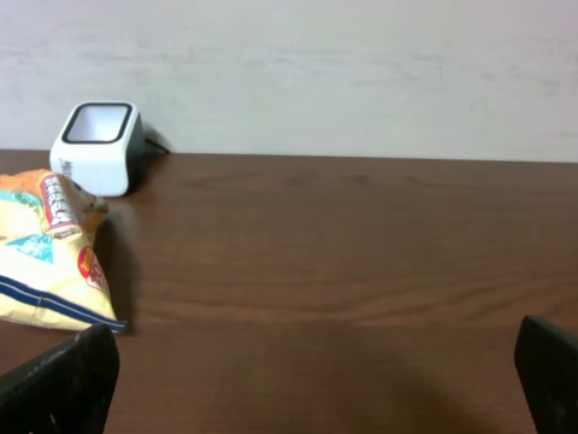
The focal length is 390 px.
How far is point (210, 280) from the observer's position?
36.1 centimetres

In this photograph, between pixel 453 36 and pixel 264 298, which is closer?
pixel 264 298

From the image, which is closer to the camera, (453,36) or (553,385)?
(553,385)

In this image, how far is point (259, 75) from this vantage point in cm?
54.4

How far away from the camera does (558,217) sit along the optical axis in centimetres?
44.8

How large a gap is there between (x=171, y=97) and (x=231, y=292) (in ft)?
1.132

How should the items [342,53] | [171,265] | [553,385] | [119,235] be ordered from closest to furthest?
[553,385]
[171,265]
[119,235]
[342,53]

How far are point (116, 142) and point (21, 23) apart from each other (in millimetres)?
230

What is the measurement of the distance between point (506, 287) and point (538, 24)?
0.372 m

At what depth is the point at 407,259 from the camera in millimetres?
383

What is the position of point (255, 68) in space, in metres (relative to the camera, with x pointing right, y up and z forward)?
(-0.045, 0.205, 0.540)

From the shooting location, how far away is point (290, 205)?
47.3 cm

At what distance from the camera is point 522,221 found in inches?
17.33

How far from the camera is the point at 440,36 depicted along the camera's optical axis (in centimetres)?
50.6

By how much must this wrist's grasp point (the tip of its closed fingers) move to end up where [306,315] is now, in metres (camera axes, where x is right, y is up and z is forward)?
(0.010, -0.046, 0.227)

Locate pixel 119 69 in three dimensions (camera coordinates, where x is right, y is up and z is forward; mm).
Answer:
(-234, 205, 551)

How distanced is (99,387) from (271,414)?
189 mm

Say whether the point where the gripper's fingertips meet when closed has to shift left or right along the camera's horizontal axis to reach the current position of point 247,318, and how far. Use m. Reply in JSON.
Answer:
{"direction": "left", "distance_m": 0.038}

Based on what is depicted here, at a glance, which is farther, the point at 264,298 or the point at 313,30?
the point at 313,30

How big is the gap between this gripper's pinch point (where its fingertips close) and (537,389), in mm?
52

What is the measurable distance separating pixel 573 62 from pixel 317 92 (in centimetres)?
35.6

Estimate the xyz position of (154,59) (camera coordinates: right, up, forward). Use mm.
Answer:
(-183, 215, 541)

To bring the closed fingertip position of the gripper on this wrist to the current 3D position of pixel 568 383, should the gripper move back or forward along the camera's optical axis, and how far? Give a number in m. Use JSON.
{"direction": "back", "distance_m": 0.021}

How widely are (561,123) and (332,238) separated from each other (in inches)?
16.44

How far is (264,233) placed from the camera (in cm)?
42.5

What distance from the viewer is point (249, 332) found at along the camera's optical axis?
309mm

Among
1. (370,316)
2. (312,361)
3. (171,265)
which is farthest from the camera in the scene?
(171,265)
